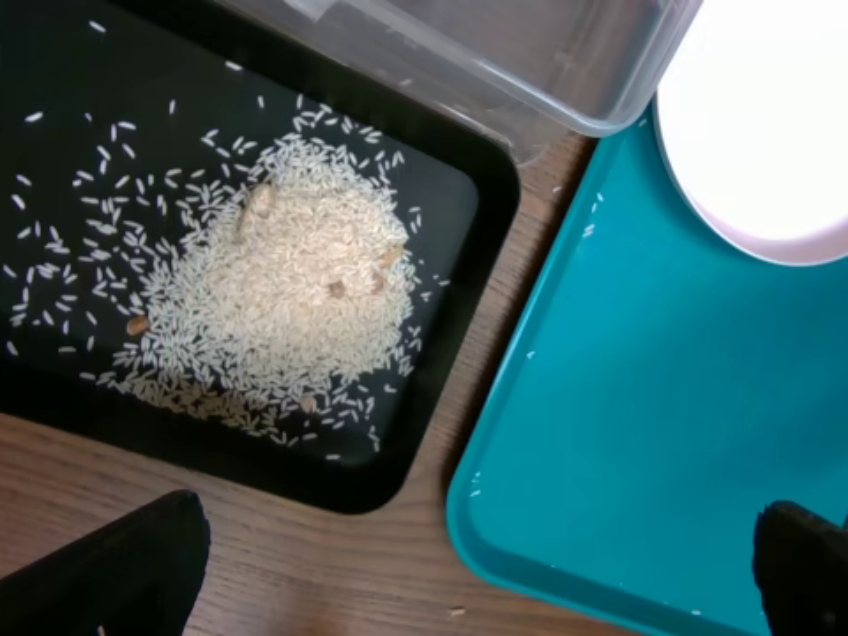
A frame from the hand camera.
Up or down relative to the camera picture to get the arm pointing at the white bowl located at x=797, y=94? up
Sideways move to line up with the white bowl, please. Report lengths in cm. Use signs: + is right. 18.9
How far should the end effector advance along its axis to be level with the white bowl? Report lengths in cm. 29.8
